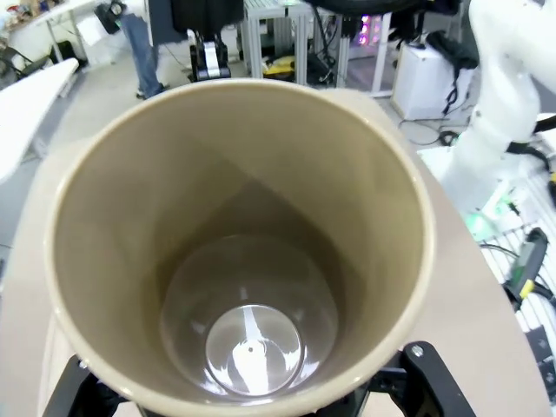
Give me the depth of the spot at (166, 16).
That's 225 mm.
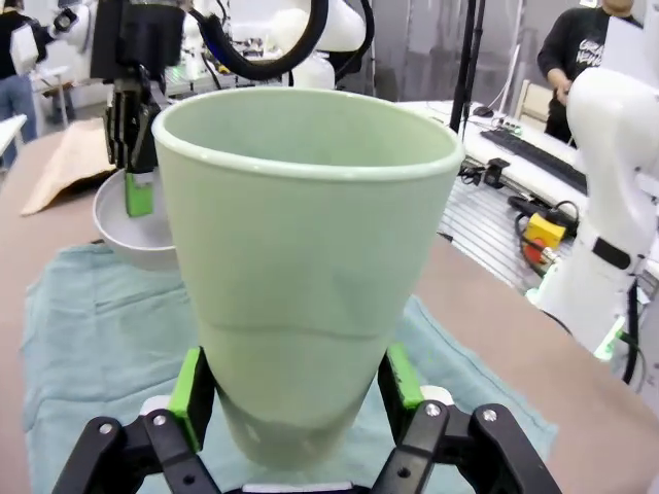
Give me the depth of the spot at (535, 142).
That's 1104 mm.
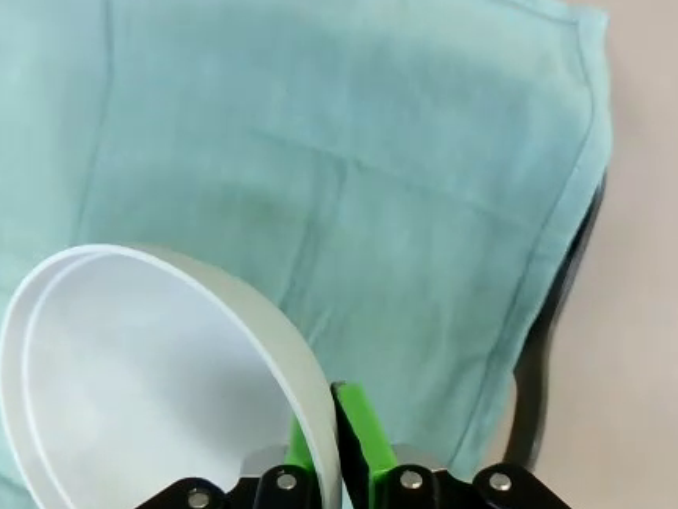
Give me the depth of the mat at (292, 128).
That's 217 mm.
